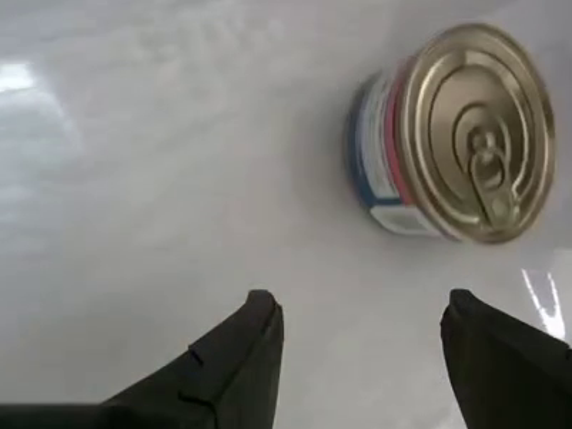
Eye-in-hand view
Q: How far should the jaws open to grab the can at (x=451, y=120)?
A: About 8.5 cm
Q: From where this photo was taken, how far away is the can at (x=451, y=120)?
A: About 16.5 cm
